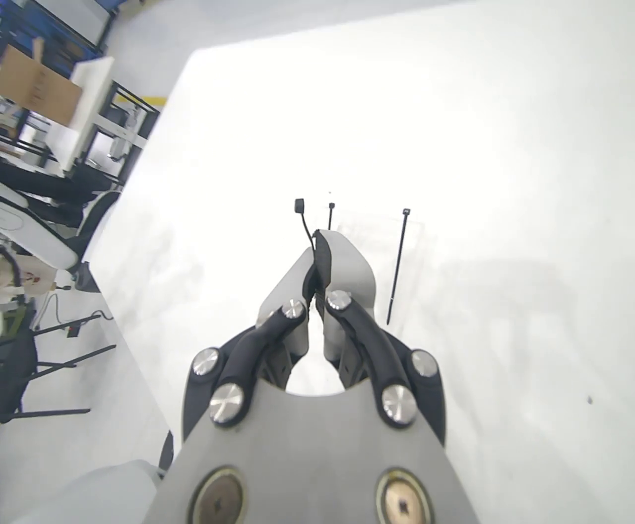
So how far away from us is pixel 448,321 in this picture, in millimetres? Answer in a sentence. Pixel 448,321 has a depth from the camera of 173 millimetres.
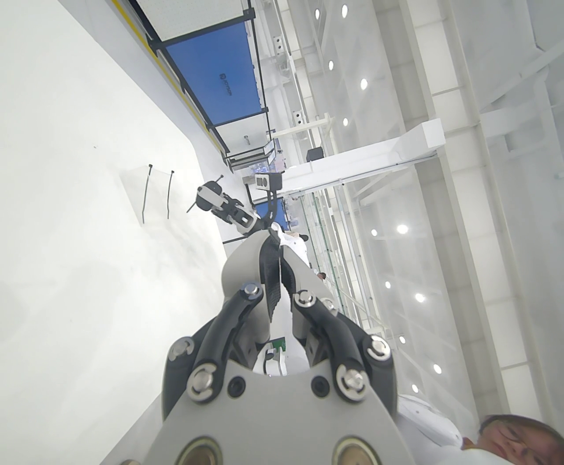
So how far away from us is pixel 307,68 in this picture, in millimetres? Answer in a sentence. Pixel 307,68 has a depth from the camera of 4537 millimetres.
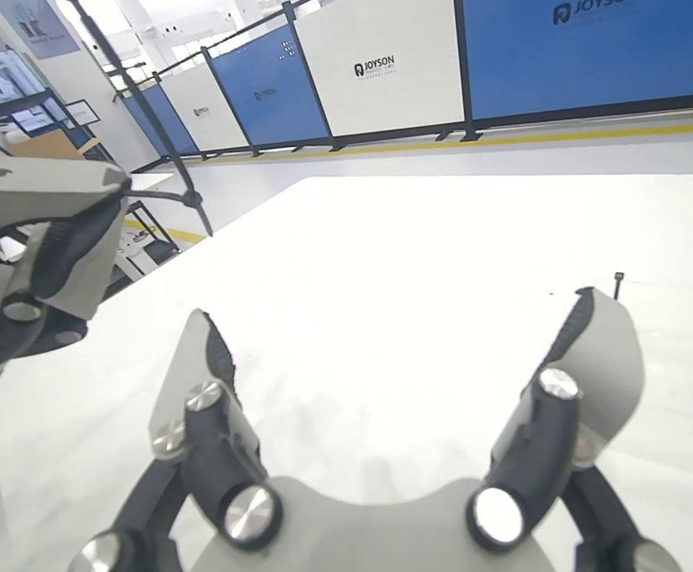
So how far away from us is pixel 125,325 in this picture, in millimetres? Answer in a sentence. Pixel 125,325 has a depth from the camera of 449 millimetres.
